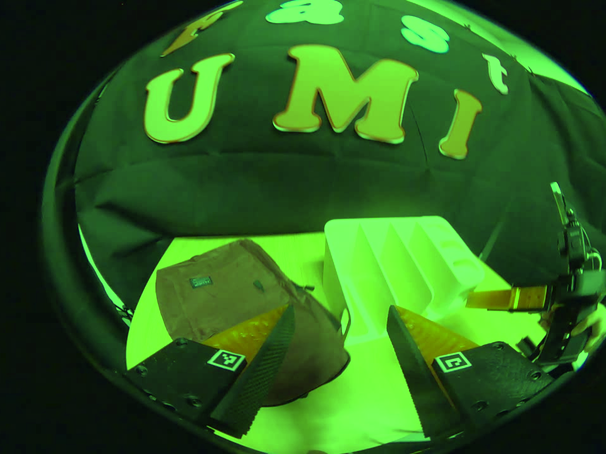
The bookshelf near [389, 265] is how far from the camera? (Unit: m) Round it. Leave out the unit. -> 0.46
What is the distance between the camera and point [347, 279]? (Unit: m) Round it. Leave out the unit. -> 0.52
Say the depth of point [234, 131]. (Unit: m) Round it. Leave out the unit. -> 0.45
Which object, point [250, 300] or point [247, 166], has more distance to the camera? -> point [247, 166]
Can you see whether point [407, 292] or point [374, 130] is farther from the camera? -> point [374, 130]
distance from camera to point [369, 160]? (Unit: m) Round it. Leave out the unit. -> 0.54
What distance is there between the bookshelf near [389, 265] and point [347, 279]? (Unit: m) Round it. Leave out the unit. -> 0.13
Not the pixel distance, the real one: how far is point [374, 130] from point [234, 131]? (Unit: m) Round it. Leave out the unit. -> 0.37
